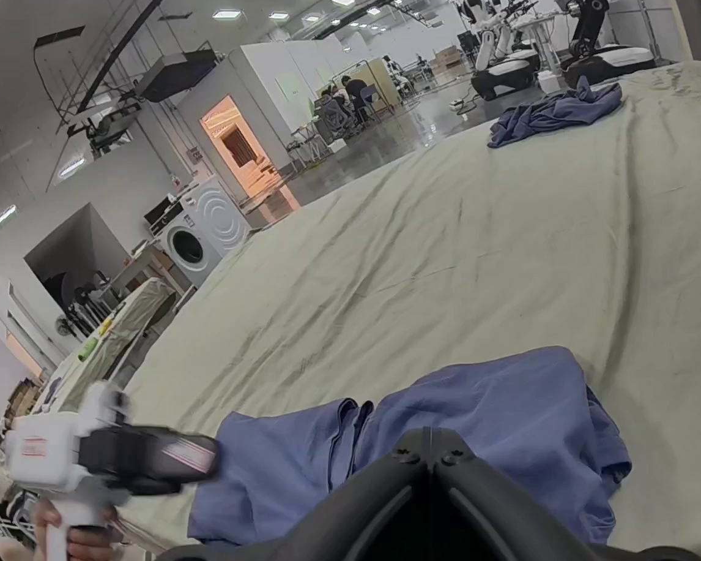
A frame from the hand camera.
Question: What's the difference between how far the spot at pixel column 319, row 135 is and how far the spot at pixel column 343, row 331 is from the camera?
a: 6.28 meters
b: 2.23 meters
c: 3.74 meters
Answer: a

Question: What's the difference between how far the spot at pixel column 504, row 48 is and how far the spot at pixel column 402, row 218 is from the camera?
a: 9.15 meters
b: 2.54 meters
c: 5.97 meters
d: 3.90 meters
Answer: b

Question: What's the difference between how far the spot at pixel column 226, row 41 is and how far the spot at pixel column 522, row 62 is from the camera?
a: 7.38 meters
b: 3.41 meters
Answer: b

